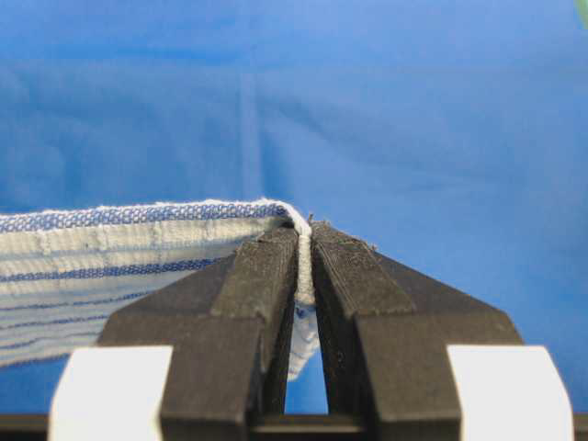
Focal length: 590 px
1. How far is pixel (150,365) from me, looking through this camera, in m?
0.071 m
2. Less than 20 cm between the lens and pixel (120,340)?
yes
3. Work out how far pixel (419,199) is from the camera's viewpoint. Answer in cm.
34.9 cm
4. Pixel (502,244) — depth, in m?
0.342 m
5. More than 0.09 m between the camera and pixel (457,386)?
no
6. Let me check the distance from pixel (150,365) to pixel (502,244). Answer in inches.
12.1 in
